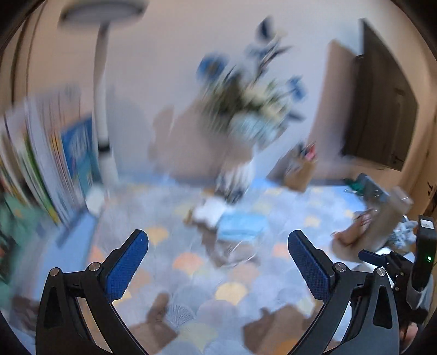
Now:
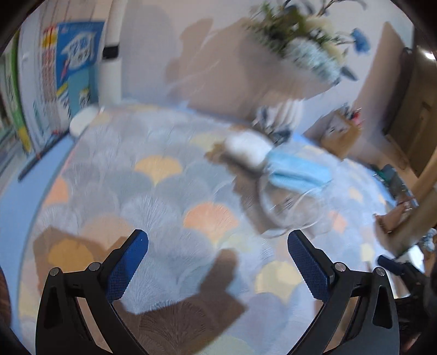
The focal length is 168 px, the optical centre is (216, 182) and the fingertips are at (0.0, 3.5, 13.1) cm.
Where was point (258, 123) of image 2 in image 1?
[219, 187]
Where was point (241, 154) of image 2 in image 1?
[202, 221]
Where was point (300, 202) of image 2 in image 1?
[236, 248]
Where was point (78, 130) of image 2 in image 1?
[95, 210]
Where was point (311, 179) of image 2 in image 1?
[247, 231]
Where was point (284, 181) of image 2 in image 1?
[228, 236]
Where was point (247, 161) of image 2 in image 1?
[206, 225]
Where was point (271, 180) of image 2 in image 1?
[219, 237]
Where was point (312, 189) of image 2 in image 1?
[246, 238]
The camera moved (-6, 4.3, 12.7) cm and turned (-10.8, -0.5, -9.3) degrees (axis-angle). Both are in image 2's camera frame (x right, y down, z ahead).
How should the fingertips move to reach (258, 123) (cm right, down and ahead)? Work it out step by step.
In image 1: (219, 187)
Lens distortion: too large to triangulate
Depth: about 28.3 cm
Right of the camera: about 7.6 cm
Down from the camera: about -10.7 cm
From the fingertips = (right, down, depth) - fingertips = (7.6, -10.7, 28.3) - (0.0, 3.5, 13.1) = (7.6, -14.2, 15.2) cm
Between the fingers? no
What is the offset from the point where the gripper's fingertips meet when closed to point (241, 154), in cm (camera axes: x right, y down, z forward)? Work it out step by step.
In image 1: (202, 221)
Lens distortion: small
Without the rotation = (202, 221) rotated by (10.8, 0.5, 9.3) degrees = (200, 186)
Shift in x = 200 - 241 = -41 px
Pixels from centre = 200 - 216 = -16 px
Depth = (focal length * move right - pixels from centre * move ahead) / shift = (168 * (-6) - (-16) * 12.7) / (-41) = (-1008 - (-203.2)) / (-41) = -804.8 / (-41) = 19.6 cm
Right of the camera = (x - centre x) * depth / focal length = (241 - 216) * 19.6 / 168 = 2.9 cm
Down from the camera = (y - centre y) * depth / focal length = (154 - 182) * 19.6 / 168 = -3.3 cm
From the fingertips = (right, down, depth) - fingertips = (2.9, -3.3, 19.6) - (0.0, 3.5, 13.1) = (2.9, -6.8, 6.5) cm
Between the fingers? no
